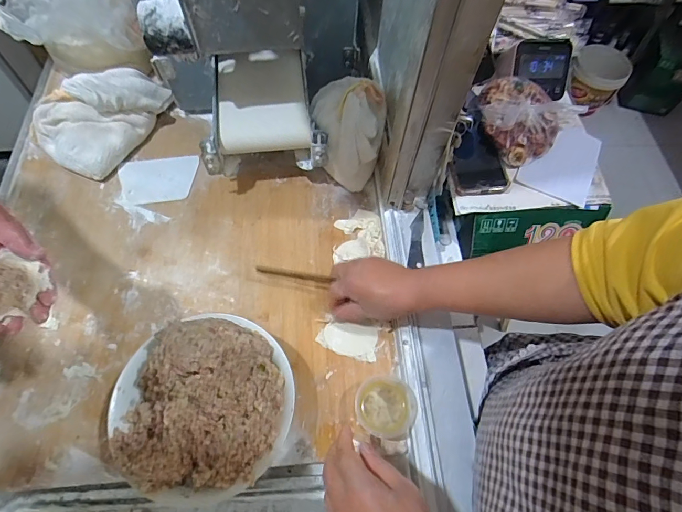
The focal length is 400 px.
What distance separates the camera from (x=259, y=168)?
657 mm

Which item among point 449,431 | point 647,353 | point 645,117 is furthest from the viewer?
point 645,117

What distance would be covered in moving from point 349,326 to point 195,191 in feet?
1.078

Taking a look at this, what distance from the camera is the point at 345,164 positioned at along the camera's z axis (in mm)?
586

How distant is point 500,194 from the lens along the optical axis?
592mm

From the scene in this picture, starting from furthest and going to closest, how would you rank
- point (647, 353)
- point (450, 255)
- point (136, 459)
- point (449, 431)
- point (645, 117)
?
point (645, 117)
point (450, 255)
point (449, 431)
point (136, 459)
point (647, 353)

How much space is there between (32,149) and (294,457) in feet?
2.093

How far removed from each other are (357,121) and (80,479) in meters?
0.553

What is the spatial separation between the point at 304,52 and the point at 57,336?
21.29 inches

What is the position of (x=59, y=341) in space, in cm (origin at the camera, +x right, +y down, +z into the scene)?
(-37.0, 11.2, 52.1)

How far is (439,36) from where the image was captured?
354mm

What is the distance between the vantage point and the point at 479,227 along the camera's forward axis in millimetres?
604

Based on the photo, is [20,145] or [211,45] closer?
[211,45]

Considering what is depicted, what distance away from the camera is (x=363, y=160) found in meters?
0.559

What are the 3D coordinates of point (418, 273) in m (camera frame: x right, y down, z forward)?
(0.093, 0.020, 0.473)

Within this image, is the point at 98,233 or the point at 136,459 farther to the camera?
the point at 98,233

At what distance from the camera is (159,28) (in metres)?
0.474

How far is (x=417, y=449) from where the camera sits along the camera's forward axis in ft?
1.498

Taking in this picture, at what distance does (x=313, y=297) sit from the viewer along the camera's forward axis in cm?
56.3

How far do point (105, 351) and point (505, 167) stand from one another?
2.054 ft

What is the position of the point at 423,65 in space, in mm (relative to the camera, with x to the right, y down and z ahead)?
(79, -181, 376)

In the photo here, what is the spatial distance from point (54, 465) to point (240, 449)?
9.13 inches

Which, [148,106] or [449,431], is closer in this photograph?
[449,431]
